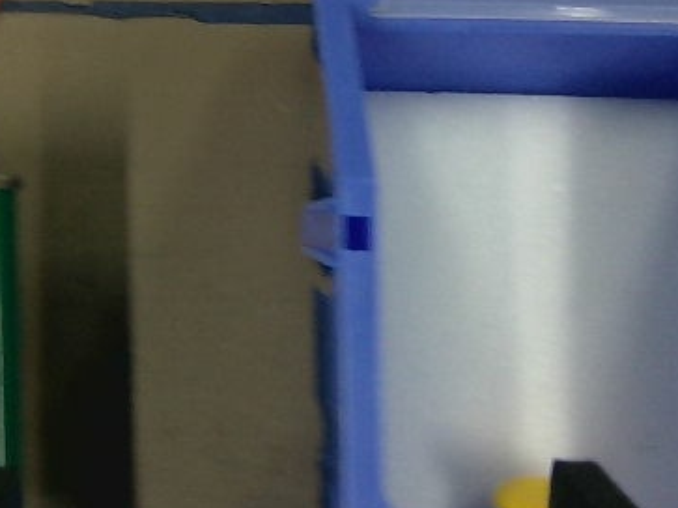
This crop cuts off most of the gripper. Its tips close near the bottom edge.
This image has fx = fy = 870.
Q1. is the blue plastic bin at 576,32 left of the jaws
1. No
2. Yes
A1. 1.

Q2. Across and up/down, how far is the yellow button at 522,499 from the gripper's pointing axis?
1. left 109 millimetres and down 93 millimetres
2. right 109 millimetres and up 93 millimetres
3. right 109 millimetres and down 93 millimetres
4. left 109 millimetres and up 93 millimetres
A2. 3.

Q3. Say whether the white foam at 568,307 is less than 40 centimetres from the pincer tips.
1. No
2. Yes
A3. 2.

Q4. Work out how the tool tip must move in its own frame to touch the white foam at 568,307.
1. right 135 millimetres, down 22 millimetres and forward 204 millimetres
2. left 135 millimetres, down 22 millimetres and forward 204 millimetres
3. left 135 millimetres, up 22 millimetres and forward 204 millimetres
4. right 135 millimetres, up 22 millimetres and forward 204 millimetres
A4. 1.

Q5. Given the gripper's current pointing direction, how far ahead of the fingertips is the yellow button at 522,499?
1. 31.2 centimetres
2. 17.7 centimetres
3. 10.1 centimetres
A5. 2.

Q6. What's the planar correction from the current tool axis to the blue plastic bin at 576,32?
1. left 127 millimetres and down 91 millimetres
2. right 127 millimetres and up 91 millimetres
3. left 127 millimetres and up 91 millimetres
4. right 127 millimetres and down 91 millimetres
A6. 2.

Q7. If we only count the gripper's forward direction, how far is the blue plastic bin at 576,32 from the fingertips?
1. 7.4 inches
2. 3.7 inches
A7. 1.

